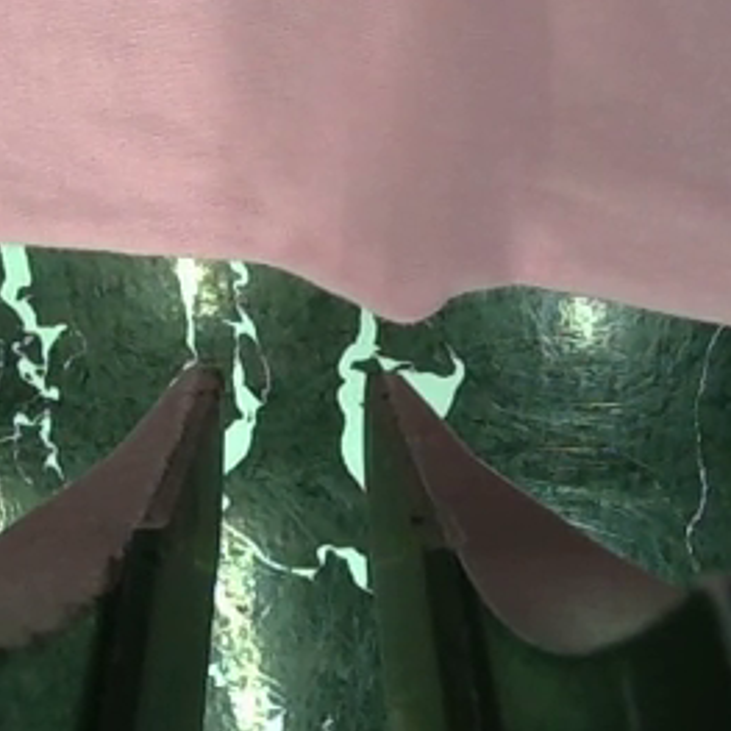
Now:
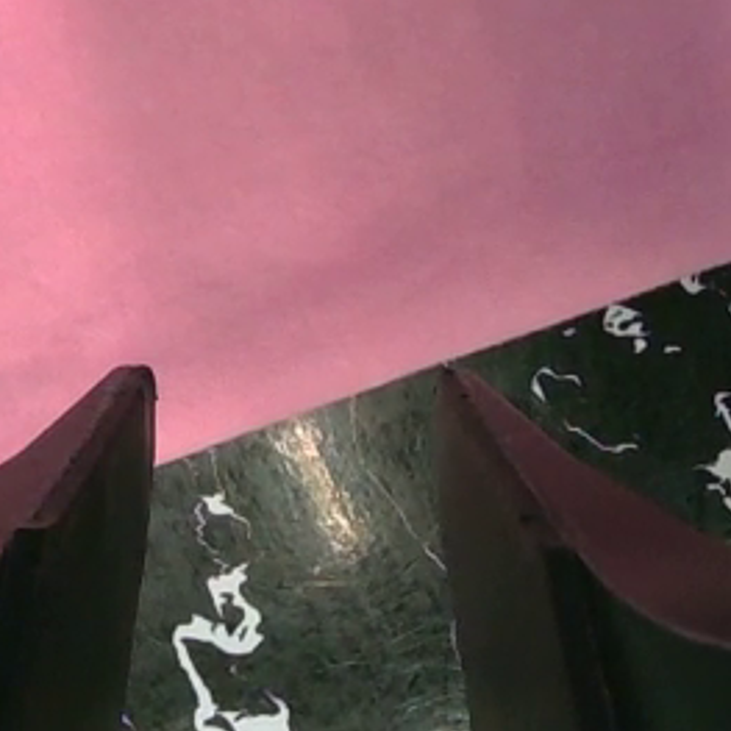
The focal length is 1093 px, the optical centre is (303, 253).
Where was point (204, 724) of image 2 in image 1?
[351, 365]
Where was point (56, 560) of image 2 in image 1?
on the gripper
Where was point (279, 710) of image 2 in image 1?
[453, 372]
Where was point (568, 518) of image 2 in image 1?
on the gripper
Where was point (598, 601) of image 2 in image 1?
on the gripper
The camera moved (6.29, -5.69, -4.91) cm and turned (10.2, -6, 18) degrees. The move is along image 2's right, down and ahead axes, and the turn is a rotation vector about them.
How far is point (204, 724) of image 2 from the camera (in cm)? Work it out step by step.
In image 1: (351, 365)
Lens distortion: small
With the camera's turn undone = (351, 365) rotated by (-10.2, 6, -18) degrees = (534, 527)
Shift in x = 534 - 204 = 330 px
Pixels from centre = 534 - 303 = 231 px
Depth = (focal length * move right - pixels from centre * move ahead) / shift = (1093 * 6.29 - 231 * (-4.91)) / 330 = (6874.97 - (-1134.21)) / 330 = 8009.18 / 330 = 24.3 cm
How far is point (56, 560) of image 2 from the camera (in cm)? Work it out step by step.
In image 1: it moves with the camera, so can't triangulate
Depth by eye ~ 9.2 cm
